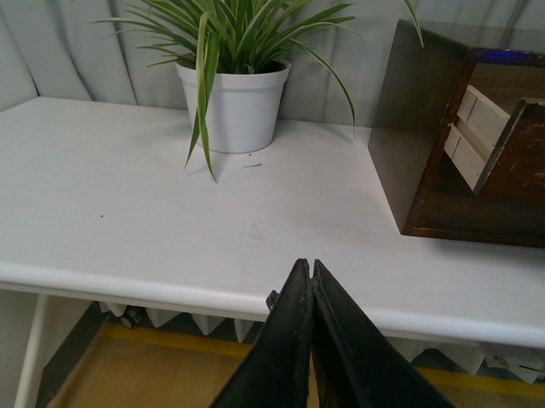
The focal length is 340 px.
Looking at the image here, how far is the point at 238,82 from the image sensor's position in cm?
48.7

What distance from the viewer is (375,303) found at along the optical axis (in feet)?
1.061

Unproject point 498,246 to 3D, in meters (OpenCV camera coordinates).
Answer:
(0.270, 0.046, 0.402)

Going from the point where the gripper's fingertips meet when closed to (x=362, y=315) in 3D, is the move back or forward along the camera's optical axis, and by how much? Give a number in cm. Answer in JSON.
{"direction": "back", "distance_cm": 2.6}

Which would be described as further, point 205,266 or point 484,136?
point 205,266

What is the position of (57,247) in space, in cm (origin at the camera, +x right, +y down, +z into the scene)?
(-23.3, 4.2, 36.5)

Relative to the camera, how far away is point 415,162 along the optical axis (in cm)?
38.8

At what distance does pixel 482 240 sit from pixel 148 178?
45.1cm

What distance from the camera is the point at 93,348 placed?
1142mm

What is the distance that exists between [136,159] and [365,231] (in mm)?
372

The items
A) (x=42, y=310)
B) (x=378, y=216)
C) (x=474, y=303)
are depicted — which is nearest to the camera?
(x=474, y=303)

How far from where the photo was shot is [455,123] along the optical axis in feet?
1.082

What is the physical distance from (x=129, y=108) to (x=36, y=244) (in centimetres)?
45.8

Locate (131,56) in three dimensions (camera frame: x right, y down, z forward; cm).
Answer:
(-28.3, -30.7, 67.8)

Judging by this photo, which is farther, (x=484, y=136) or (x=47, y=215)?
(x=47, y=215)

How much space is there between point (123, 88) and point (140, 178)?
0.340 m

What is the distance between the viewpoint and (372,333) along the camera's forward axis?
70 millimetres

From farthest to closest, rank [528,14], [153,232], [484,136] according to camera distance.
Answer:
[528,14] → [153,232] → [484,136]

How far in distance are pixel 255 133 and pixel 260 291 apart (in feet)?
1.023

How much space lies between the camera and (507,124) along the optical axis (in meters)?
0.241

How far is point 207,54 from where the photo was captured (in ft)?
1.442

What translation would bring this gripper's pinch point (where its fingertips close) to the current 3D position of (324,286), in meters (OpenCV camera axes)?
(0.003, 0.001, -0.017)

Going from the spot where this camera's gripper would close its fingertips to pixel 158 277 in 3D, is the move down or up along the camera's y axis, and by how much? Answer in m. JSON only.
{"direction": "down", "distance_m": 0.050}

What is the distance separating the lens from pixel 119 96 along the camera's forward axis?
0.739m

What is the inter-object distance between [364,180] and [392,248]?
0.526 ft

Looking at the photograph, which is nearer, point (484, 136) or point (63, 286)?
point (484, 136)

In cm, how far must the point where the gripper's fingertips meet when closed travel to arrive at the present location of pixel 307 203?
36.4
